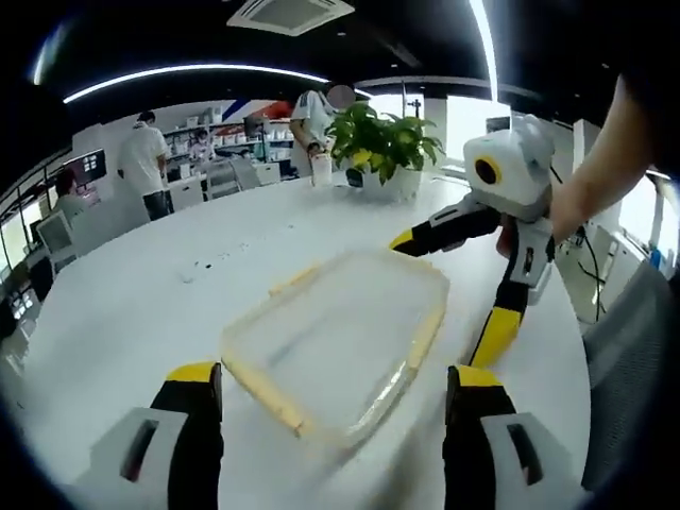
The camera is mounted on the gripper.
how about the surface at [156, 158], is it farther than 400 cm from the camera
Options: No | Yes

No

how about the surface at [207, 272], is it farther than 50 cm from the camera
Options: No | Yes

No

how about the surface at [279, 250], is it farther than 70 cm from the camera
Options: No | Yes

No

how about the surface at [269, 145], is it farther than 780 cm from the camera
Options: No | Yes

No

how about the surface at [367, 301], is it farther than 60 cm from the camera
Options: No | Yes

No

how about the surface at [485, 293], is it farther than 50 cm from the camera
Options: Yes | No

No

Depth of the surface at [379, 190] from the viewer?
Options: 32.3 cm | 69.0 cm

69.0 cm

